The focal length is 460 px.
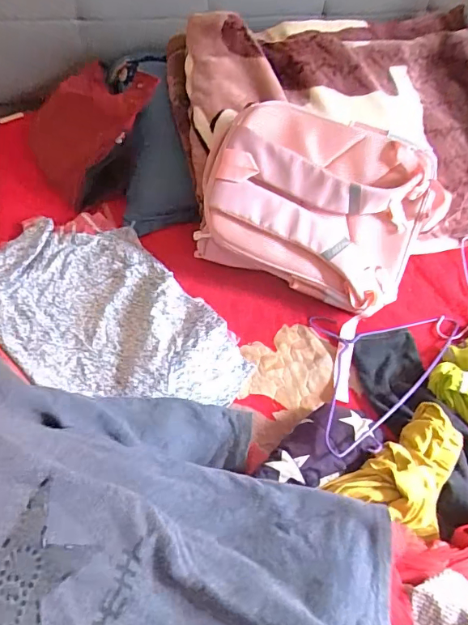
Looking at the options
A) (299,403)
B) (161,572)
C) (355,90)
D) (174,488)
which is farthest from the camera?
(355,90)

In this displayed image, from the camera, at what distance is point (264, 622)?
390mm

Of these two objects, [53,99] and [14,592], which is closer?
[14,592]

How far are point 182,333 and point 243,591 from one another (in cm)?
43.6

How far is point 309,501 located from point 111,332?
17.80 inches

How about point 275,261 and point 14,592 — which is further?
point 275,261

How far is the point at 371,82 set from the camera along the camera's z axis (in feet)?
3.137

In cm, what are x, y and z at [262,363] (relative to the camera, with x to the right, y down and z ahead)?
(5.1, 9.0, 81.0)

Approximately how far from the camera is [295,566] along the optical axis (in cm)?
44.1

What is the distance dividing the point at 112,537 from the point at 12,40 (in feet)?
3.691

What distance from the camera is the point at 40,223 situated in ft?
2.991

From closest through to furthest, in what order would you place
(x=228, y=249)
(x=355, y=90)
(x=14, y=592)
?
1. (x=14, y=592)
2. (x=228, y=249)
3. (x=355, y=90)

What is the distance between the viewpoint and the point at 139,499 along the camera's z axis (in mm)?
422

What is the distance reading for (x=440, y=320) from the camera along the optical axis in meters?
0.899

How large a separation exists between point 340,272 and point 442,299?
10.34 inches

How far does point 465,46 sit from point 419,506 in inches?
39.81

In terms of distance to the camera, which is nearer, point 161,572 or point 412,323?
point 161,572

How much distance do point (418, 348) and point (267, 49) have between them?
0.661m

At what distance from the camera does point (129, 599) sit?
38.3cm

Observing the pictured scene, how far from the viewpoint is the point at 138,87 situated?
87.7 cm

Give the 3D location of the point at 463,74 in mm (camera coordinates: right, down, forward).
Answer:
(517, -537, 1028)

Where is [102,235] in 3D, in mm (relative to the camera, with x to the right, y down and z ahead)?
(-260, -153, 902)

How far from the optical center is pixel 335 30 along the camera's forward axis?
1.073 metres
